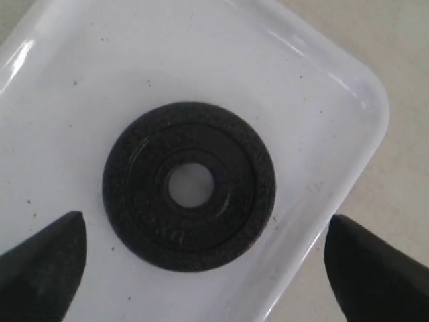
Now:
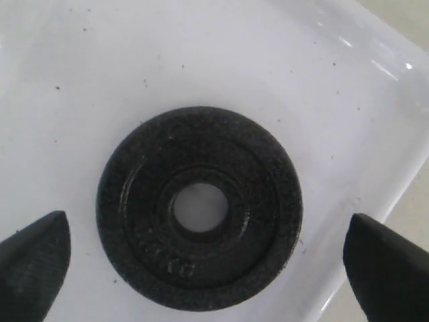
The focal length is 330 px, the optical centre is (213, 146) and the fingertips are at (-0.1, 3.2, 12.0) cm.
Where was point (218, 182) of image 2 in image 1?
[207, 162]
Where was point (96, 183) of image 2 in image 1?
[104, 159]
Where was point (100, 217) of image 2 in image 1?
[106, 187]
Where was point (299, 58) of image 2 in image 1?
[272, 68]
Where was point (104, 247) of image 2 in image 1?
[107, 213]
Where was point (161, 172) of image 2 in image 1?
[159, 152]
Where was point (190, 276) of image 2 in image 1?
[180, 241]
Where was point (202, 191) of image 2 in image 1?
[191, 173]
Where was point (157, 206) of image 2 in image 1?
[155, 180]
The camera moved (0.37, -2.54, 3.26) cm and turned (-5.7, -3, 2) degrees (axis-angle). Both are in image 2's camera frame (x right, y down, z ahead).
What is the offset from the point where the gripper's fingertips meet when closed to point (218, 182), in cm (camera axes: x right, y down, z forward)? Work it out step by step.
Match in image 1: (207, 162)
Lens distortion: small
With the camera's turn undone = (207, 162) rotated by (5.7, 3, -2) degrees = (224, 129)
Parallax in y = 129 - 182 = -53 px
Pixels from centre = 129 - 146 = -17 px
Depth = (focal length · move down - pixels from centre · move ahead) / parallax = (330 · (-2.54) - (-17) · 3.26) / (-53) = (-838.2 - (-55.42)) / (-53) = -782.78 / (-53) = 14.8 cm
Right of the camera = (x - centre x) · depth / focal length = (218 - 213) · 14.8 / 330 = 0.2 cm
Down from the camera = (y - centre y) · depth / focal length = (182 - 146) · 14.8 / 330 = 1.6 cm
Offset = (right, down, depth) - fingertips = (0.2, 1.6, 14.8) - (-0.1, 3.2, 12.0) = (0.3, -1.6, 2.8) cm
Between the fingers? no
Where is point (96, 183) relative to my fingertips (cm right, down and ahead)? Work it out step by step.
Match in image 1: (104, 159)
Lens distortion: small
With the camera's turn undone = (104, 159) rotated by (5.7, 3, -2) degrees = (123, 130)
Parallax in y = 130 - 183 = -53 px
Pixels from centre = 130 - 146 = -16 px
Depth = (focal length · move down - pixels from centre · move ahead) / parallax = (330 · (-2.54) - (-16) · 3.26) / (-53) = (-838.2 - (-52.16)) / (-53) = -786.04 / (-53) = 14.8 cm
Right of the camera = (x - centre x) · depth / focal length = (96 - 213) · 14.8 / 330 = -5.2 cm
Down from the camera = (y - centre y) · depth / focal length = (183 - 146) · 14.8 / 330 = 1.7 cm
Offset = (right, down, depth) - fingertips = (-5.2, 1.7, 14.8) - (-0.1, 3.2, 12.0) = (-5.1, -1.5, 2.8) cm
Between the fingers? no
